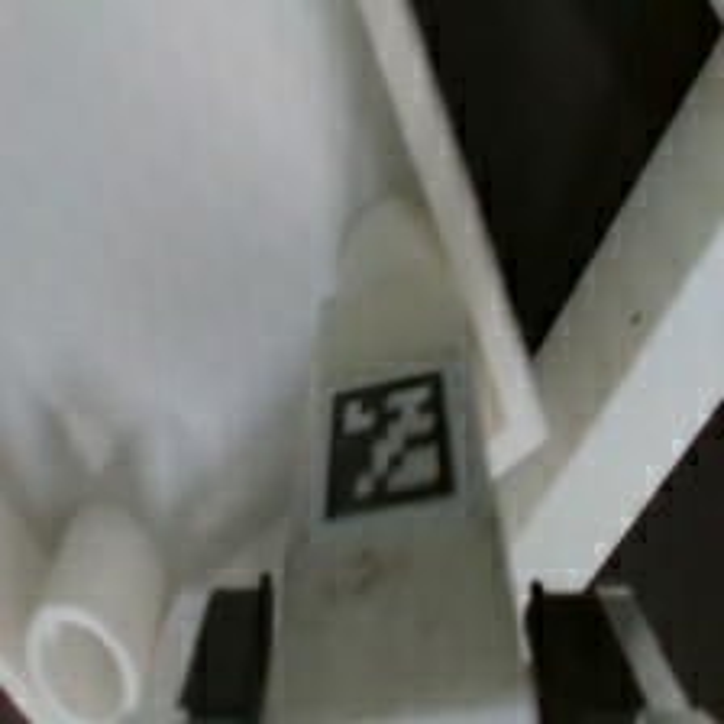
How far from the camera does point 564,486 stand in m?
0.125

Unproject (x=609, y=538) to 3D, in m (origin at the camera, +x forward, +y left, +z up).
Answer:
(0.128, -0.061, -0.026)

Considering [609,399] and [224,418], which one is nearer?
[609,399]

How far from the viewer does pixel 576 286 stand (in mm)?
138

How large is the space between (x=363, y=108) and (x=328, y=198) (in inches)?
0.66

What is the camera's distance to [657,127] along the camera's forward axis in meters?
0.126

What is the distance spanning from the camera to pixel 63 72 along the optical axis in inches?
5.11

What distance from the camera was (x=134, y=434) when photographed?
6.40 inches

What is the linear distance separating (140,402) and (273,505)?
0.045 m

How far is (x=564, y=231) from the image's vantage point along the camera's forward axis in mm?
135

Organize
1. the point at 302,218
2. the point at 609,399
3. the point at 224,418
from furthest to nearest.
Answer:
the point at 224,418
the point at 302,218
the point at 609,399

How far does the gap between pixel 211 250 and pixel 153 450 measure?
0.155 feet

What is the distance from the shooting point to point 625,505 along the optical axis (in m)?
0.125

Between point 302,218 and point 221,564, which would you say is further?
point 221,564

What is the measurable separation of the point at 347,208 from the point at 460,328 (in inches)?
1.96

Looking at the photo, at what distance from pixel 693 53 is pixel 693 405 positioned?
0.047 meters

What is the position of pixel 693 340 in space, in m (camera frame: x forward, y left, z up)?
(0.112, -0.071, 0.002)

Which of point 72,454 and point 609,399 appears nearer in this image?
point 609,399

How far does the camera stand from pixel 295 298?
0.146 meters

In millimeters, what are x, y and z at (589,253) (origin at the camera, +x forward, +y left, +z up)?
(136, -59, 15)

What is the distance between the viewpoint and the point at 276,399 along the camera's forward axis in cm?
15.6

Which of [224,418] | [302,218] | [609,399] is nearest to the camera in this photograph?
[609,399]
